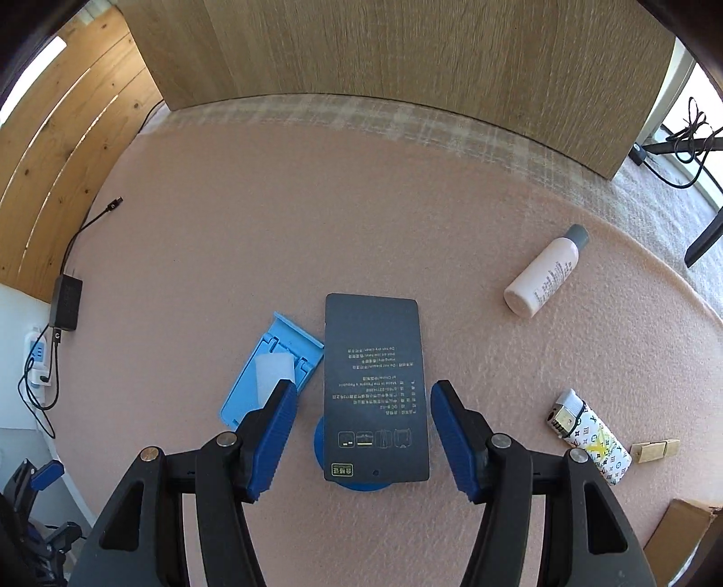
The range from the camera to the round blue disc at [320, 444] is 5.1 inches.
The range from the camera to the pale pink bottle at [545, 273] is 4.7 inches.
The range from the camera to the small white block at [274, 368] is 5.3 inches.
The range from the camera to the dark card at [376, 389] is 5.1 inches.
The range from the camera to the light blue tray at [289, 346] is 5.9 inches.
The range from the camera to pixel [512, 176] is 6.0 inches.
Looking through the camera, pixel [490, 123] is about 6.4 inches away.
